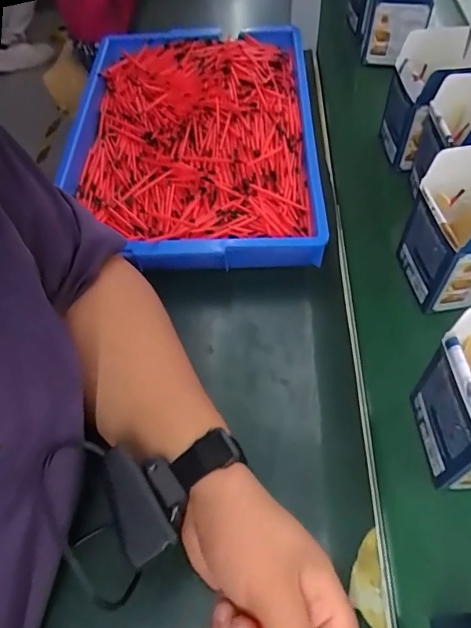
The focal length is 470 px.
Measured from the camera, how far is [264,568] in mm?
269

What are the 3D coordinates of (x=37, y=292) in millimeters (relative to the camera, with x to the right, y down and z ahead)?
(-118, -13, 280)

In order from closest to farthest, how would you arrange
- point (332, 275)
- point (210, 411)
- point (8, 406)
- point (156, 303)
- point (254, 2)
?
point (8, 406) < point (210, 411) < point (156, 303) < point (332, 275) < point (254, 2)

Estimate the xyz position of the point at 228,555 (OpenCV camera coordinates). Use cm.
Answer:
(-0.4, 14.3, 27.8)

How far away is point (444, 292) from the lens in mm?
428

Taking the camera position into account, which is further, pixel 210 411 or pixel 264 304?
pixel 264 304

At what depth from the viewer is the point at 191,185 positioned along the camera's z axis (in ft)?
1.697

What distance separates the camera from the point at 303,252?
447mm

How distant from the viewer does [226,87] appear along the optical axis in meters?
0.595

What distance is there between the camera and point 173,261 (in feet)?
1.509

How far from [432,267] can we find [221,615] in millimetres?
324

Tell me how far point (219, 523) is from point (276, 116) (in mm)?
447

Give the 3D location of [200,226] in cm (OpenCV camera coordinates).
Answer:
(-3.5, -8.9, 47.8)

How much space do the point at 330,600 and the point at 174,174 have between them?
0.438 meters

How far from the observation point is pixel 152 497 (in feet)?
0.939

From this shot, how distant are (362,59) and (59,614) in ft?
2.476

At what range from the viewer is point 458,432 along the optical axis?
1.057 feet

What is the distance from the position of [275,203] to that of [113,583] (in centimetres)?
36.6

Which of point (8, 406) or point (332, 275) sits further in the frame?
point (332, 275)

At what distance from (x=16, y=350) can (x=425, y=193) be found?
0.352m

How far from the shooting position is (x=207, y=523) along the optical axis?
11.35 inches

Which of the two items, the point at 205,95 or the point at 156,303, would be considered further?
the point at 205,95

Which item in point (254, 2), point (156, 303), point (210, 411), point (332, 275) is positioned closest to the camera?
point (210, 411)
